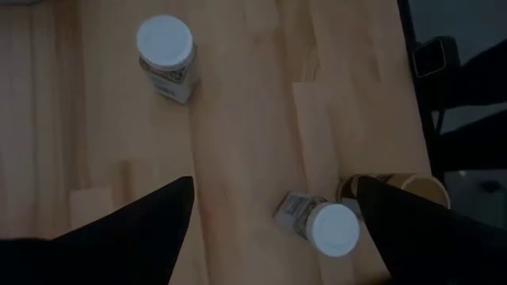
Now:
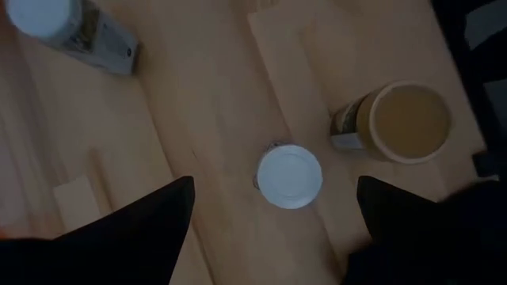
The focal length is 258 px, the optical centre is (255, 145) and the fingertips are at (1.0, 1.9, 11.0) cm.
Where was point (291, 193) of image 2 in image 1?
[335, 243]
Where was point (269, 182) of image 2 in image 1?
[322, 233]
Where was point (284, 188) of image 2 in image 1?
[331, 239]
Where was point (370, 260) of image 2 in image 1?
out of view
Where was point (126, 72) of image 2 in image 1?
[182, 101]
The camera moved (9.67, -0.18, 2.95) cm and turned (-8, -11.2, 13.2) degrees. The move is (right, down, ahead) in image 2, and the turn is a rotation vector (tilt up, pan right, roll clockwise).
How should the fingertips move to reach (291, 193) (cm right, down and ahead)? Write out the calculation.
Same point in image 1: (335, 243)
Lens distortion: small
Corrected for the turn = (335, 243) rotated by (8, 11.2, -13.2) degrees = (408, 183)
Parallax in x = 408 - 291 = 117 px
Pixels from centre = 408 - 255 = 153 px
Depth = (focal length × move right - pixels from centre × move ahead) / parallax = (258 × 9.67 - 153 × 2.95) / 117 = (2494.86 - 451.35) / 117 = 2043.51 / 117 = 17.5 cm
Right of the camera = (x - centre x) × depth / focal length = (291 - 255) × 17.5 / 258 = 2.4 cm
Down from the camera = (y - centre y) × depth / focal length = (193 - 145) × 17.5 / 258 = 3.3 cm
Offset = (right, down, depth) - fingertips = (2.4, 3.3, 17.5) - (1.0, 1.9, 11.0) = (1.4, 1.4, 6.5) cm
Between the fingers? no
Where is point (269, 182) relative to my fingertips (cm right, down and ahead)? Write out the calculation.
Same point in image 1: (322, 233)
Lens distortion: small
Corrected for the turn = (322, 233) rotated by (8, 11.2, -13.2) degrees = (391, 176)
Parallax in x = 391 - 269 = 122 px
Pixels from centre = 391 - 255 = 136 px
Depth = (focal length × move right - pixels from centre × move ahead) / parallax = (258 × 9.67 - 136 × 2.95) / 122 = (2494.86 - 401.2) / 122 = 2093.66 / 122 = 17.2 cm
Right of the camera = (x - centre x) × depth / focal length = (269 - 255) × 17.2 / 258 = 0.9 cm
Down from the camera = (y - centre y) × depth / focal length = (182 - 145) × 17.2 / 258 = 2.5 cm
Offset = (right, down, depth) - fingertips = (0.9, 2.5, 17.2) - (1.0, 1.9, 11.0) = (-0.1, 0.6, 6.2) cm
Between the fingers? no
